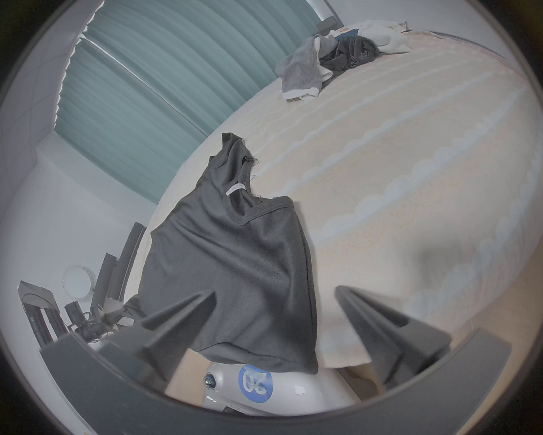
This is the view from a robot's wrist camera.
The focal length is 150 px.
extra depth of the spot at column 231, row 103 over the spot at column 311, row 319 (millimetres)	1177
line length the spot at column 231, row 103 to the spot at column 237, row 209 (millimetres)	1634
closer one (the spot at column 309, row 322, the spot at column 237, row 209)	spot at column 309, row 322
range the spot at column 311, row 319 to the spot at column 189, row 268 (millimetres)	217
